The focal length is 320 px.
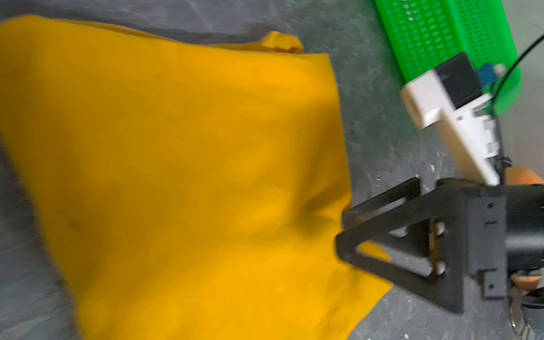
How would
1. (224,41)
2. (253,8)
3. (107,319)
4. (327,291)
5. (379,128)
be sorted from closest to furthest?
(107,319)
(327,291)
(224,41)
(253,8)
(379,128)

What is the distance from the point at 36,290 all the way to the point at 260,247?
10.3 centimetres

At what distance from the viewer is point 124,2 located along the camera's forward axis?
22.7 centimetres

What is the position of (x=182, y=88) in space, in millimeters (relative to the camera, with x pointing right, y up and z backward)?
(-49, 44, -210)

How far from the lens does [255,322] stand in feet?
0.638

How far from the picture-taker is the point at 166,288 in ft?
0.568

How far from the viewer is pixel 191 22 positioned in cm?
25.1

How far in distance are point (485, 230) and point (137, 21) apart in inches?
9.39

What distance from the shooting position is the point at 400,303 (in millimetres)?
306

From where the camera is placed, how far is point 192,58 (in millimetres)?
219

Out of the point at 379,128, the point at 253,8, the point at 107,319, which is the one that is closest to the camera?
the point at 107,319

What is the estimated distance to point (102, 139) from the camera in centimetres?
18.0

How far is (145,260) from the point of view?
0.174 m

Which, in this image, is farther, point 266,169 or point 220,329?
point 266,169

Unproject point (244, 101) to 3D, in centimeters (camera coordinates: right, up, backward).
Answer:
(-1.6, 4.3, -23.1)

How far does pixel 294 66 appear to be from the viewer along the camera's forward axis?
0.262 metres

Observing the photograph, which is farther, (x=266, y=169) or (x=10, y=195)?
(x=266, y=169)

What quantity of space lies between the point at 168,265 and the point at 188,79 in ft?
0.336

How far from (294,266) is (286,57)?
148 millimetres

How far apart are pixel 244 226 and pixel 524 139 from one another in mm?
565

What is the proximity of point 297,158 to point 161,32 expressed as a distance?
0.116m

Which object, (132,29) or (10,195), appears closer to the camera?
(10,195)

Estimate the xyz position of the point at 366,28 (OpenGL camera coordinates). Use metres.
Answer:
(0.118, 0.161, -0.391)
